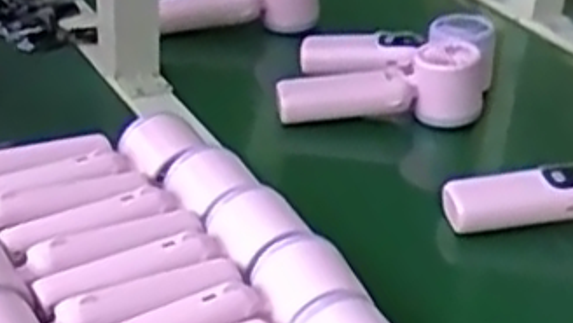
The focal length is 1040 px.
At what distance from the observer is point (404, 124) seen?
0.870 metres

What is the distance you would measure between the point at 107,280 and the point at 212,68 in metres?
0.481

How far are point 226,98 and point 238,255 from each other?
1.546 ft

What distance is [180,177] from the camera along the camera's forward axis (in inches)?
25.77

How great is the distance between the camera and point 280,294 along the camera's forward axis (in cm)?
56.9

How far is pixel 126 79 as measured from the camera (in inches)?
34.26

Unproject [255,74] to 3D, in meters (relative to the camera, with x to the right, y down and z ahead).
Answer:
(-0.031, -0.088, 1.053)

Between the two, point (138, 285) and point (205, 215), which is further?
point (205, 215)

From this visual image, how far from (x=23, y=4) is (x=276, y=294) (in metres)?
0.552

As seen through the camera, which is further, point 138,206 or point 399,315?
point 399,315

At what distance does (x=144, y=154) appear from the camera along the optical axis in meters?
0.698

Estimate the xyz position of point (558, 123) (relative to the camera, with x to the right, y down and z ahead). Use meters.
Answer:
(0.302, -0.042, 1.157)

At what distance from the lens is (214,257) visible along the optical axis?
0.594 meters

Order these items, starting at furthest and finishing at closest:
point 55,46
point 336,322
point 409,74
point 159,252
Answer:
point 55,46
point 409,74
point 159,252
point 336,322

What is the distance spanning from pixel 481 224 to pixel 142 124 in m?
0.242

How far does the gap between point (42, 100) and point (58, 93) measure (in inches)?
0.58

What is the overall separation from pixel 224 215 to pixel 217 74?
0.421 meters

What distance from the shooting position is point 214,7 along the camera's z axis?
3.170 ft

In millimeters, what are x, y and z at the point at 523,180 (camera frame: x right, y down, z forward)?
(165, 13, 722)

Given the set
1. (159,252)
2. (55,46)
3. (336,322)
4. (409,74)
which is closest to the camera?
(336,322)

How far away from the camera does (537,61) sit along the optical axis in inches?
43.55

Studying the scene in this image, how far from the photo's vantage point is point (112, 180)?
0.655 metres

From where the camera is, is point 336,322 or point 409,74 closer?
point 336,322
